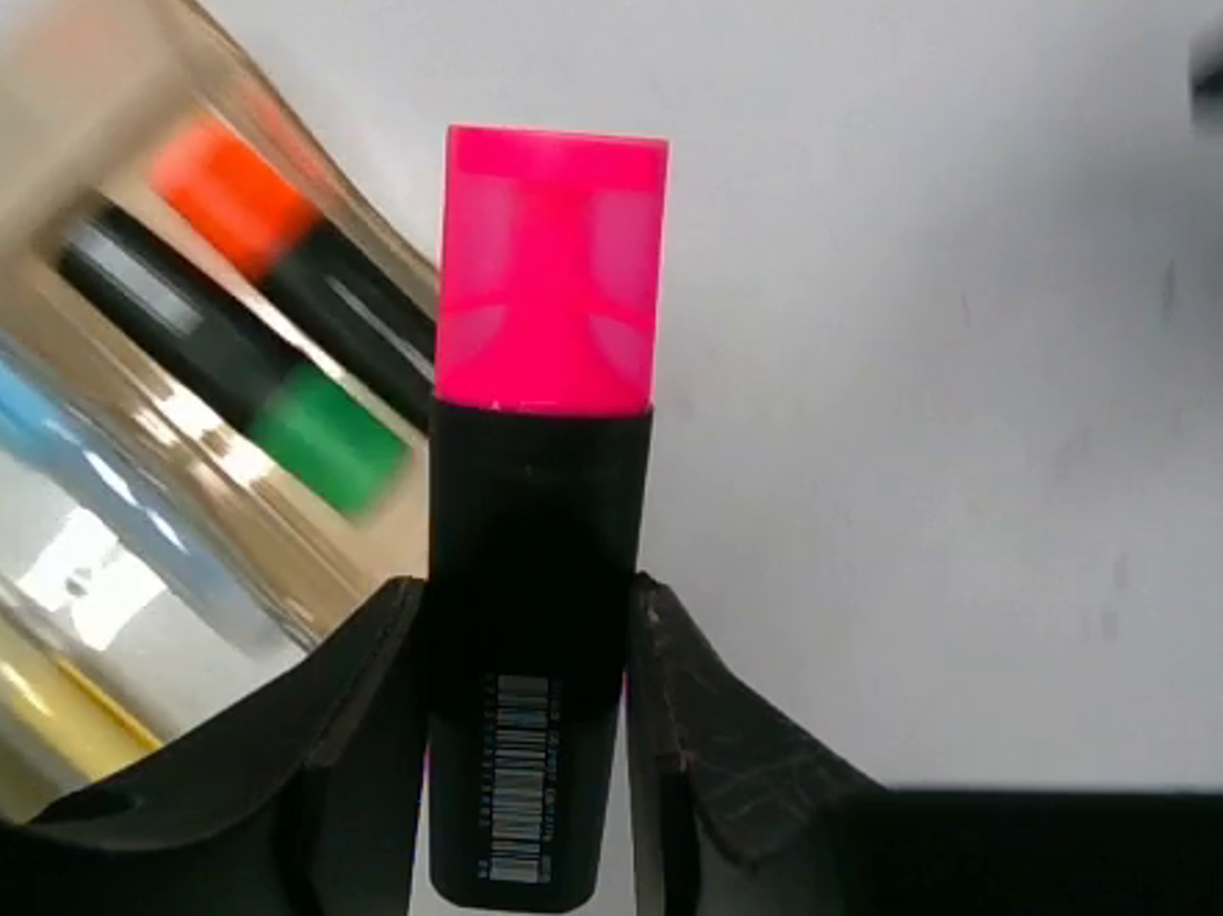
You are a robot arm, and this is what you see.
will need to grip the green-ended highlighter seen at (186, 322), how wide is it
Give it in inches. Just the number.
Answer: 1.0
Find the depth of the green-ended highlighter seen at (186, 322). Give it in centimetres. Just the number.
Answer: 28.7
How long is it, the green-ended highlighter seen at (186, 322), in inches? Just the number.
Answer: 4.2
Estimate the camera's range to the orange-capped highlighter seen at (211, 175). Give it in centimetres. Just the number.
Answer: 28.8
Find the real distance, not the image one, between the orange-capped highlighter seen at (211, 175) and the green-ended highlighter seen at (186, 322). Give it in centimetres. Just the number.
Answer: 4.0
